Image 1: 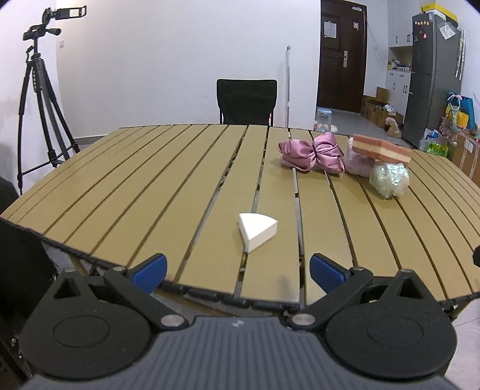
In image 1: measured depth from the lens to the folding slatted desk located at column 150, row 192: 1.1 ft
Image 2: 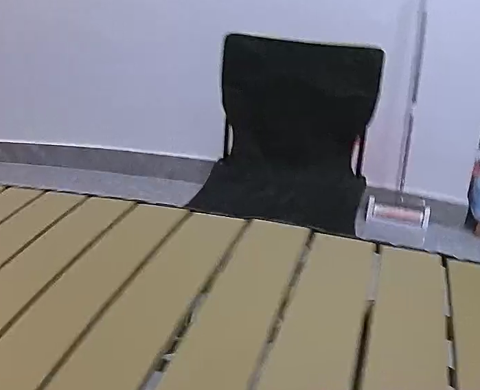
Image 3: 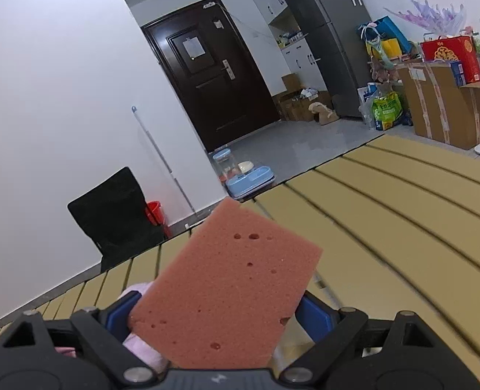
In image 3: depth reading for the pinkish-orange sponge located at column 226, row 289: 0.4 ft
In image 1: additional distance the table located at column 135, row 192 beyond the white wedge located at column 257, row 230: 0.3 ft
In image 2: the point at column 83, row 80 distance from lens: 6.1 ft
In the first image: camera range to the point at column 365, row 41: 9.0 ft
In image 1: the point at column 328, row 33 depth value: 9.3 ft
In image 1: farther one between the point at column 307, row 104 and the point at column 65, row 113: the point at column 65, row 113
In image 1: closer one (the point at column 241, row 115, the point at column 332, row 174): the point at column 332, row 174
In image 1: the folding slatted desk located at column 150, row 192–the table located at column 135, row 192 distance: 0.1 ft
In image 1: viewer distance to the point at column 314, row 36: 4.3 ft
